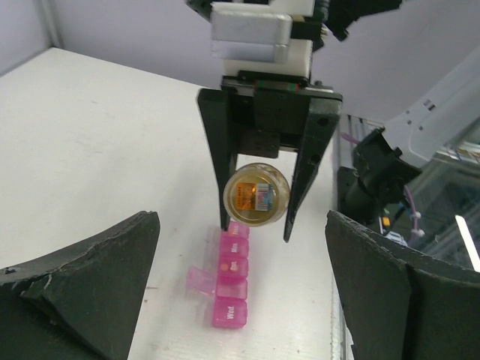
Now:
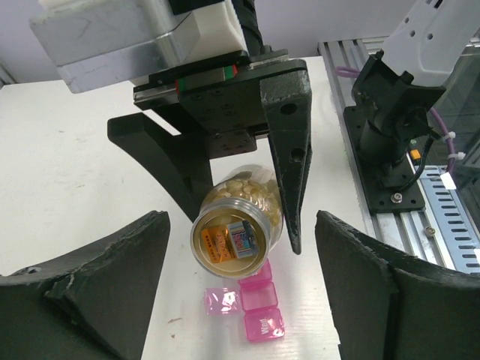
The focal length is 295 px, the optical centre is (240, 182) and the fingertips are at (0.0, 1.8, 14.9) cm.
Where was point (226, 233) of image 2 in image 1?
[254, 189]
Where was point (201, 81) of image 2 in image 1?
[273, 86]
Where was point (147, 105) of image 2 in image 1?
[227, 90]
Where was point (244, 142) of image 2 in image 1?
[273, 146]
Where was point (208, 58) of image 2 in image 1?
[282, 74]
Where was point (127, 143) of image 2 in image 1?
[207, 108]
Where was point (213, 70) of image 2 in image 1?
[283, 82]
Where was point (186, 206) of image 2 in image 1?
[220, 174]
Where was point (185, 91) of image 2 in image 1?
[261, 88]
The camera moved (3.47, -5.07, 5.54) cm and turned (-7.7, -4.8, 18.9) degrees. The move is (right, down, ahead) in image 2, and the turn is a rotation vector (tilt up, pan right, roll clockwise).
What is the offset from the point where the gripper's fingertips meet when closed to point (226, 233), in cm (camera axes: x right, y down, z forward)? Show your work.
Same point in image 1: (254, 189)
Lens distortion: small
With the camera's turn undone = (254, 189) rotated by (7.7, 4.8, -18.9) degrees = (274, 141)
Parallax in y = 141 − 233 = -92 px
Pixels from centre = 141 − 182 = -41 px
Depth = (focal length × move down − pixels from centre × move ahead) ÷ parallax = (295 × (-5.07) − (-41) × 5.54) ÷ (-92) = (-1495.65 − (-227.14)) ÷ (-92) = -1268.51 ÷ (-92) = 13.8 cm
Right of the camera = (x − centre x) × depth ÷ focal length = (226 − 240) × 13.8 ÷ 295 = -0.7 cm
Down from the camera = (y − centre y) × depth ÷ focal length = (233 − 182) × 13.8 ÷ 295 = 2.4 cm
From the fingertips = (right, down, depth) − fingertips = (-0.7, 2.4, 13.8) − (0.0, 1.8, 14.9) = (-0.7, 0.6, -1.1) cm
Would closing now pinch that exact spot? yes
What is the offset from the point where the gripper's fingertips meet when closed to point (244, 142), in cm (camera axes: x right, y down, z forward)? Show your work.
Same point in image 1: (273, 146)
Lens distortion: small
With the camera's turn undone = (273, 146) rotated by (7.7, 4.8, -18.9) degrees = (278, 92)
Parallax in y = 92 − 142 = -50 px
Pixels from centre = 92 − 182 = -90 px
Depth = (focal length × move down − pixels from centre × move ahead) ÷ parallax = (295 × (-5.07) − (-90) × 5.54) ÷ (-50) = (-1495.65 − (-498.6)) ÷ (-50) = -997.05 ÷ (-50) = 19.9 cm
Right of the camera = (x − centre x) × depth ÷ focal length = (244 − 240) × 19.9 ÷ 295 = 0.3 cm
Down from the camera = (y − centre y) × depth ÷ focal length = (142 − 182) × 19.9 ÷ 295 = -2.7 cm
From the fingertips = (right, down, depth) − fingertips = (0.3, -2.7, 19.9) − (0.0, 1.8, 14.9) = (0.3, -4.5, 5.0) cm
Would closing now pinch that exact spot? no
